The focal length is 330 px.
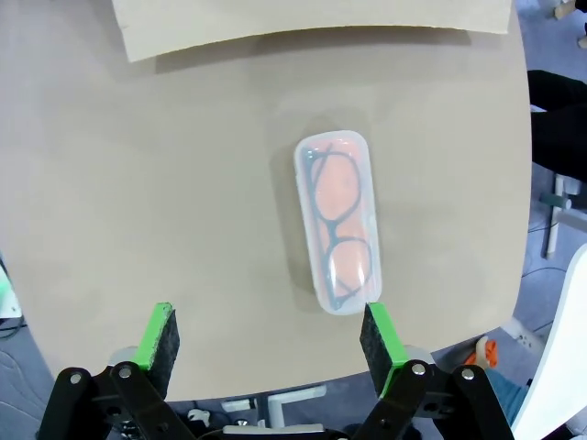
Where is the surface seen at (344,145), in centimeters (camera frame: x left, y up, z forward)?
(-4.3, 7.0, 27.8)

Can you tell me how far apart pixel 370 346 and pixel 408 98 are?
234mm

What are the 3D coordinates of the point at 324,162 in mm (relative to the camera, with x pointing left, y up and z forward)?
(-26, 54, 279)

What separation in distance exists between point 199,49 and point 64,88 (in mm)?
130

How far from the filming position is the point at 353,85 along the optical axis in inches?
10.51

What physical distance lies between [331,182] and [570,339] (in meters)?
0.59

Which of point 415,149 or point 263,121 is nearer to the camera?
point 263,121

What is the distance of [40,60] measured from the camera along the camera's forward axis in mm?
216

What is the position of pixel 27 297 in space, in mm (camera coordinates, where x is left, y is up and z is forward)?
(291, -77, 273)

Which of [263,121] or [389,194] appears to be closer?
[263,121]

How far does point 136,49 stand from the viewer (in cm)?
20.3

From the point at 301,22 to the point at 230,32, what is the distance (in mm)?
52

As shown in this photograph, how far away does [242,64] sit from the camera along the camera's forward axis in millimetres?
250

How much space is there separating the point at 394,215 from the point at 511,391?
1537 millimetres

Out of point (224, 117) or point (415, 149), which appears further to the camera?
point (415, 149)

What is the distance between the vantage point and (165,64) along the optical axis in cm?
24.0

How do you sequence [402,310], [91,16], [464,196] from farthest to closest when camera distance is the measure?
[402,310] > [464,196] > [91,16]

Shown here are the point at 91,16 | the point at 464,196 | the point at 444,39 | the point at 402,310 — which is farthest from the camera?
the point at 402,310

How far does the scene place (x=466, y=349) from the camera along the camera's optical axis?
60.10 inches

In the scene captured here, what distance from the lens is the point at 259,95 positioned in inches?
10.21

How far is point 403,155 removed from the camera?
0.953 ft

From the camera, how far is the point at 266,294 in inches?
12.16

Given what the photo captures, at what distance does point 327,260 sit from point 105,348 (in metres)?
0.25
